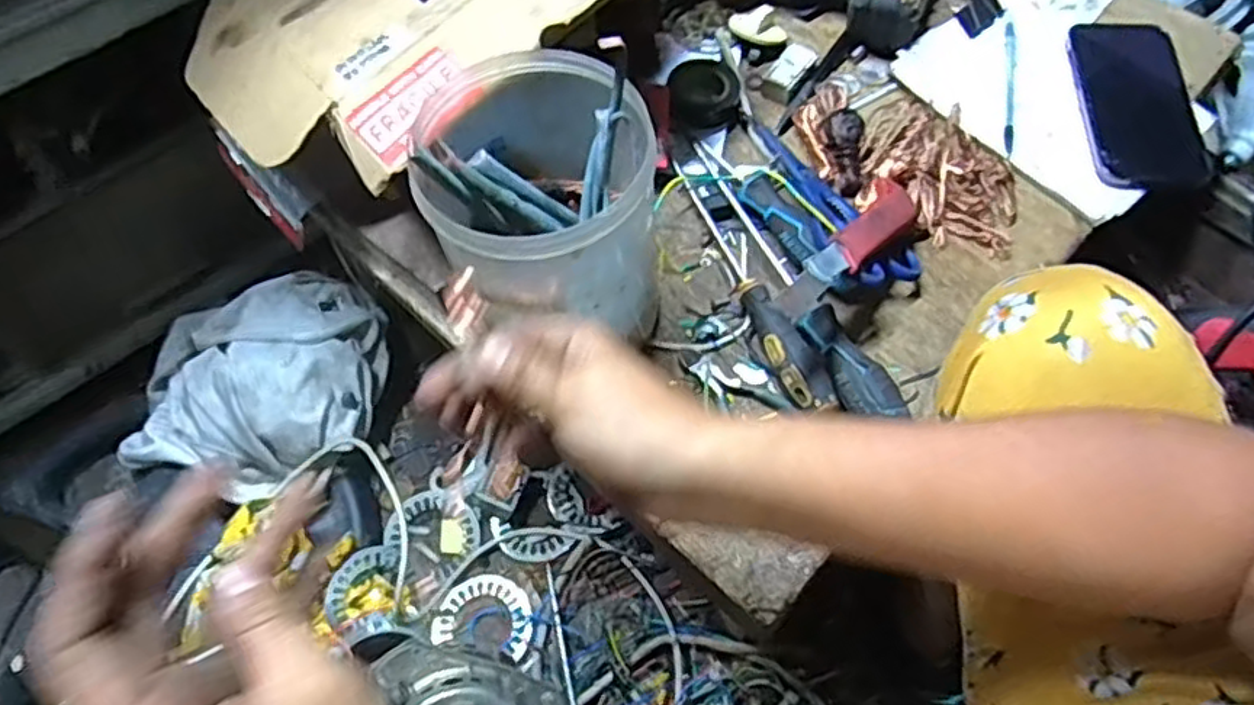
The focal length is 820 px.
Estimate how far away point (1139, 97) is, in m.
0.635
